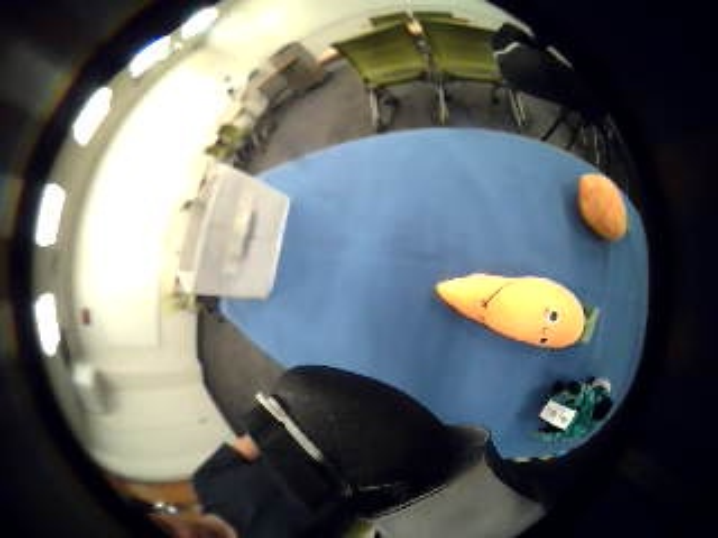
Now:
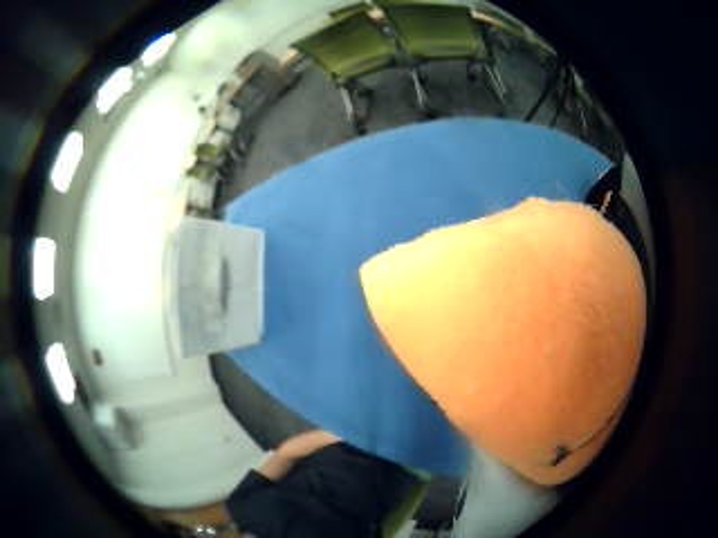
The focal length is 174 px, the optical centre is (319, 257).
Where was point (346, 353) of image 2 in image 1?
[352, 303]
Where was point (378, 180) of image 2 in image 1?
[396, 164]
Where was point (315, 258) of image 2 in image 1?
[335, 221]
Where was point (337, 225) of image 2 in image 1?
[358, 195]
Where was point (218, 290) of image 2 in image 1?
[244, 235]
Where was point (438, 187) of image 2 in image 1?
[443, 173]
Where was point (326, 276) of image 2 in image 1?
[343, 236]
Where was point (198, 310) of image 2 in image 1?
[221, 249]
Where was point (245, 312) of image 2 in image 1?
[261, 264]
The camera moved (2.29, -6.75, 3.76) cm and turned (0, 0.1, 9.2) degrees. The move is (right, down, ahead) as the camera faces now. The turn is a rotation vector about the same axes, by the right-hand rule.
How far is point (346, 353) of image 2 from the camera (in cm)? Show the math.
Same point in image 1: (352, 303)
Lens distortion: too large to triangulate
Depth ≈ 21.0 cm
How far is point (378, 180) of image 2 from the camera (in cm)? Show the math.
Same point in image 1: (396, 164)
Lens distortion: too large to triangulate
Depth ≈ 20.7 cm
